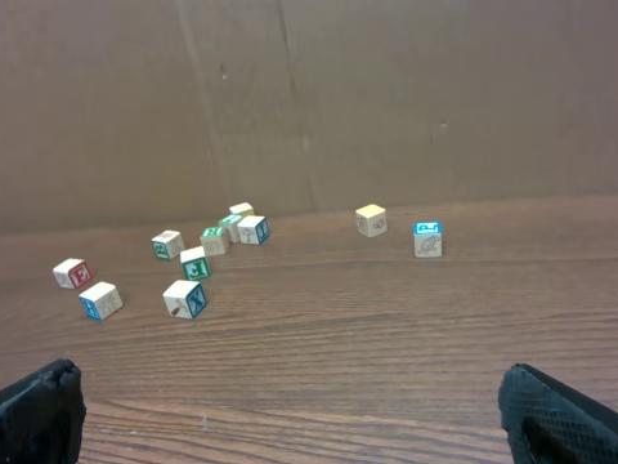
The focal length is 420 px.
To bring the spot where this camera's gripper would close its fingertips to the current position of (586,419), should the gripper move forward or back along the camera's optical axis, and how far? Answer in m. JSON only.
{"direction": "back", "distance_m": 0.025}

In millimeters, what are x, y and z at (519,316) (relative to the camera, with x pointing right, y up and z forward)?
(186, -75, 371)

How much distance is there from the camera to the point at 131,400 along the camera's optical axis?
0.357 m

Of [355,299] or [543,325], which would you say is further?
[355,299]

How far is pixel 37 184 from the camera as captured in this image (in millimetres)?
796

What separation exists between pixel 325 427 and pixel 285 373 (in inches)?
2.65

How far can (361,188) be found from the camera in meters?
0.633

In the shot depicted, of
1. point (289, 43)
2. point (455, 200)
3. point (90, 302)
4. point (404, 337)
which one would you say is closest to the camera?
point (404, 337)

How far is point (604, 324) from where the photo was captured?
34.7 cm

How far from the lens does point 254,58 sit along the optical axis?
0.577 metres

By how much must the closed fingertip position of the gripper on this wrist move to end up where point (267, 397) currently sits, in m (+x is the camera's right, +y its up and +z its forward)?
(-0.032, -0.099, 0.241)

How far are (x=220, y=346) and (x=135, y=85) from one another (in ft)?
1.475

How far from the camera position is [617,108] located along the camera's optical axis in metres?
0.514

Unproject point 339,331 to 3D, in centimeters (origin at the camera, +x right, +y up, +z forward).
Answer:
(2.8, -9.4, 39.3)

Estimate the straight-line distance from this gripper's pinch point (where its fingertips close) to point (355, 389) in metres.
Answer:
0.253

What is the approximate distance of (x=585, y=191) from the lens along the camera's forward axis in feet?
1.858

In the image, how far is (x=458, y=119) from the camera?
0.558 metres

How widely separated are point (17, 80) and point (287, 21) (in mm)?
491

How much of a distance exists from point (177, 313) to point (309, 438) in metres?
0.224

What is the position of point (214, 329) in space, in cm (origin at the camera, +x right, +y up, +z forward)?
(-9.8, -10.0, 42.9)

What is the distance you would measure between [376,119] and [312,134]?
95 millimetres

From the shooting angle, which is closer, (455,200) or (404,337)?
(404,337)

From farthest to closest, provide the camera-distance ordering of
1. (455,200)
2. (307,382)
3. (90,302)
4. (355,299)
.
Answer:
(455,200), (90,302), (355,299), (307,382)

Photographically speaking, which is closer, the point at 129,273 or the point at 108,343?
the point at 108,343

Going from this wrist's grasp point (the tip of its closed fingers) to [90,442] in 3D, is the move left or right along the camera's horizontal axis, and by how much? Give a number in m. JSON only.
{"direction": "left", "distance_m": 0.170}

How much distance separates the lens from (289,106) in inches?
23.54

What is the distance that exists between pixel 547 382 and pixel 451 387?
257mm
